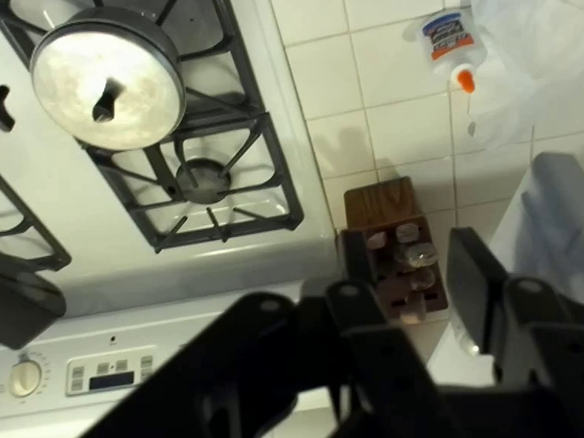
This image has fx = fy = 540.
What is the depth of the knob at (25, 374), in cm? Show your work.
Real span: about 5.3 cm
Edges: (25, 360), (25, 396)
Apparent span = 396 - 360 = 36 px
Depth = focal length * real span / apparent span = 540 * 5.3 / 36 = 79.5 cm
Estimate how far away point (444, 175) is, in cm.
81.8
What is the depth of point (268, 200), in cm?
85.0
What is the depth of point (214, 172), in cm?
79.3
